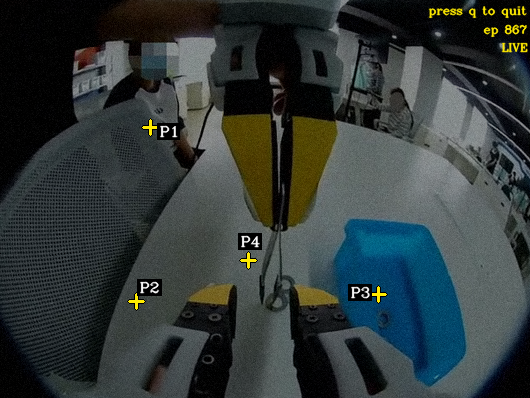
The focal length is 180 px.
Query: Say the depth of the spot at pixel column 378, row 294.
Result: Roughly 6 inches.
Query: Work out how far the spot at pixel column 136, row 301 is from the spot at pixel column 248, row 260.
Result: Roughly 5 inches.
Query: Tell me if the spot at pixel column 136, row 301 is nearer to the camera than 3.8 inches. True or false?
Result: False.
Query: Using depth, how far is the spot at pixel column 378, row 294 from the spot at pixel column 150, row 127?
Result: Roughly 14 inches.
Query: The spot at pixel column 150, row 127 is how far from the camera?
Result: Roughly 9 inches.
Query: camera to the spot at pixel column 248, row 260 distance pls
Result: Roughly 7 inches.
